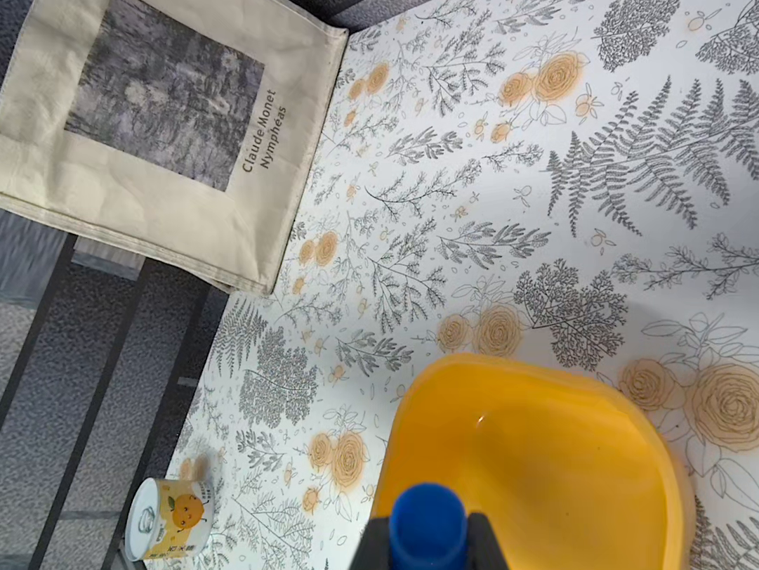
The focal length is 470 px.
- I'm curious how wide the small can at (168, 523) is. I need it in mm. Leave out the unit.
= 90
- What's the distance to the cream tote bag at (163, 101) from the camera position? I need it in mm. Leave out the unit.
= 534
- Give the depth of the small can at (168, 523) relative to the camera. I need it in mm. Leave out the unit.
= 485
